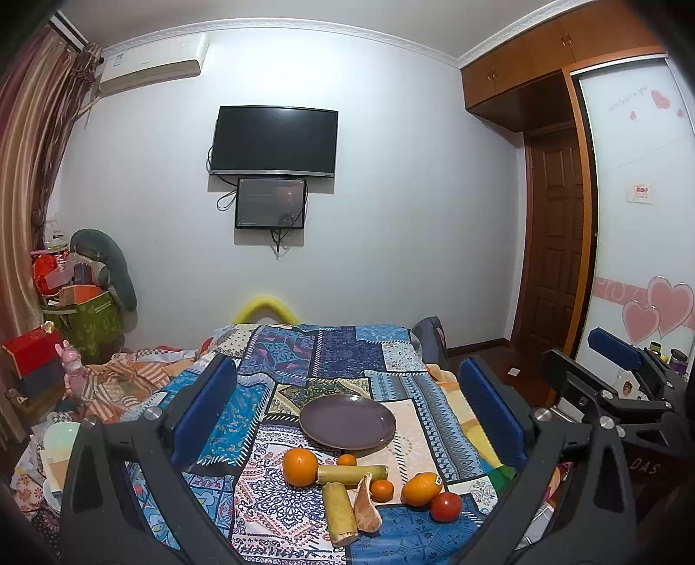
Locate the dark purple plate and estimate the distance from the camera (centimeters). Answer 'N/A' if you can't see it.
(348, 424), 48 cm
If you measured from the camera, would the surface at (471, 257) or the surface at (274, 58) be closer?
surface at (274, 58)
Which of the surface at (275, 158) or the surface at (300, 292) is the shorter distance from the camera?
surface at (275, 158)
